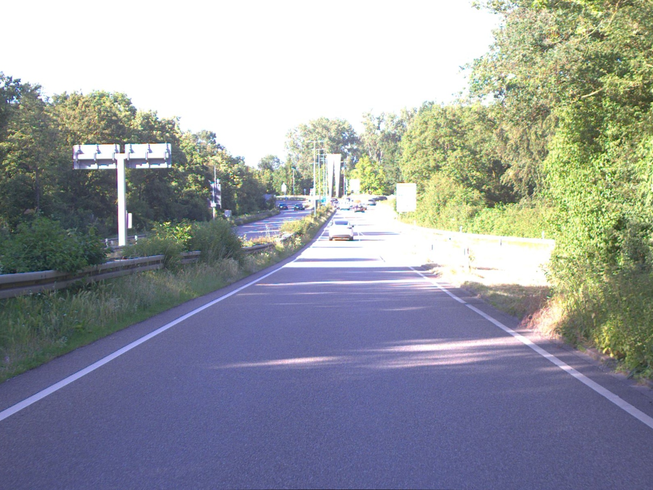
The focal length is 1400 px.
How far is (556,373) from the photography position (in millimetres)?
15168

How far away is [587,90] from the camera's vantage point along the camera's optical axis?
110ft

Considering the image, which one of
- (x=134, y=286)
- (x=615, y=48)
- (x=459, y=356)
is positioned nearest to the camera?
(x=459, y=356)

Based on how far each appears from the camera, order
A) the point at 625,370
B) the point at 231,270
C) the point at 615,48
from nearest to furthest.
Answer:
the point at 625,370, the point at 615,48, the point at 231,270

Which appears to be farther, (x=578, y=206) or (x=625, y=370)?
(x=578, y=206)

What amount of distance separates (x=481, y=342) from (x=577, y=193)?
20.7m

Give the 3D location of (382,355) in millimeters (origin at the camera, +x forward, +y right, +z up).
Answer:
(17096, 682, -1336)

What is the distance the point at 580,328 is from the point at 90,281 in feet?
27.0

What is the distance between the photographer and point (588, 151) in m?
37.8

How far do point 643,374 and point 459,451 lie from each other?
16.4ft

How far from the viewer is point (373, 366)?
1563 cm

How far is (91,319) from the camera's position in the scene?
19.3 m

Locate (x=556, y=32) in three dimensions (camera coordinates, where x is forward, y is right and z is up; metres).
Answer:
(29.09, 4.79, 4.39)

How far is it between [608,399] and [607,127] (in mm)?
23454

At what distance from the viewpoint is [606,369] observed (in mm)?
15573

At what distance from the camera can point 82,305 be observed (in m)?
19.7

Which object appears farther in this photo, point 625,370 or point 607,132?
point 607,132

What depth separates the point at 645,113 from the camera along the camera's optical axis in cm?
3454

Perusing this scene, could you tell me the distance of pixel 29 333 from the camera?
53.2ft

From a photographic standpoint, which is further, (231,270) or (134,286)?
(231,270)

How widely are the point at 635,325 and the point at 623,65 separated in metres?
16.2

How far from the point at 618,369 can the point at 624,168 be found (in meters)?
16.1

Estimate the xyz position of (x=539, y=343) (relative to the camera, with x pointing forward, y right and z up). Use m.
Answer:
(19.11, 2.91, -1.34)
